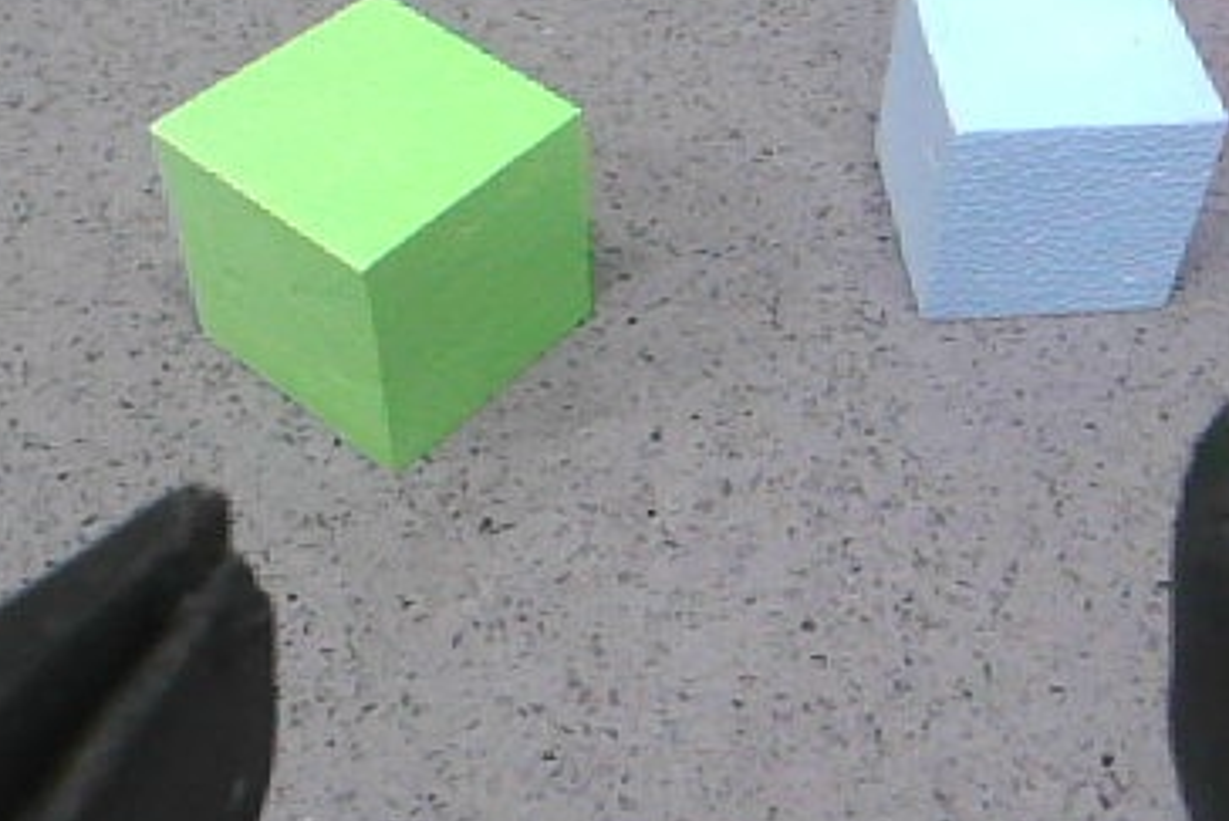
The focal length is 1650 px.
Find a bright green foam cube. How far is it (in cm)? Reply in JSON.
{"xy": [376, 190], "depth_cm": 31.3}
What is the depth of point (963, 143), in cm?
34.2
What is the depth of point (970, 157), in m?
0.345
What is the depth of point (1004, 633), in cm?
32.4
